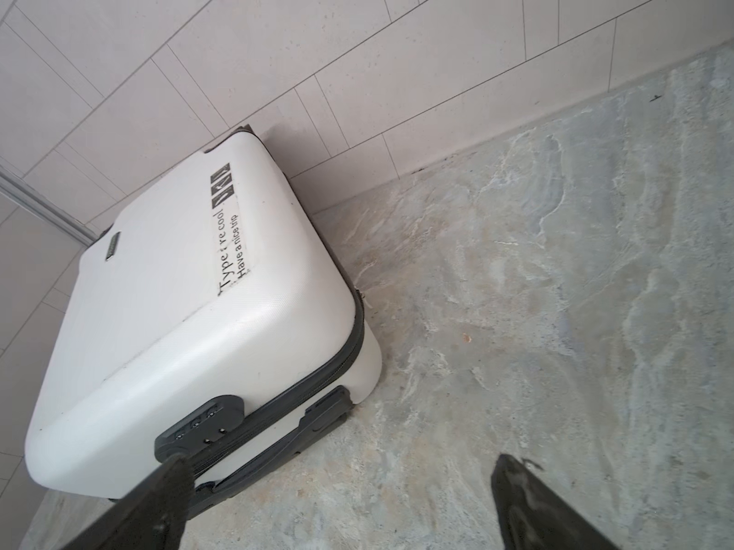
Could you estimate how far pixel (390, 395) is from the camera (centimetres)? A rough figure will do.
Approximately 34 cm.
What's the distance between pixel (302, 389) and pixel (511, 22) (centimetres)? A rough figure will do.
Approximately 50 cm.
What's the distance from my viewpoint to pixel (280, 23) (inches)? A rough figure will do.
Approximately 17 in.
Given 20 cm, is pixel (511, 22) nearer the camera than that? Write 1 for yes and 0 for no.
0
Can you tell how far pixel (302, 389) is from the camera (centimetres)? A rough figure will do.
Approximately 26 cm.
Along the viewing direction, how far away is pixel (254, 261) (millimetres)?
Approximately 229 mm.
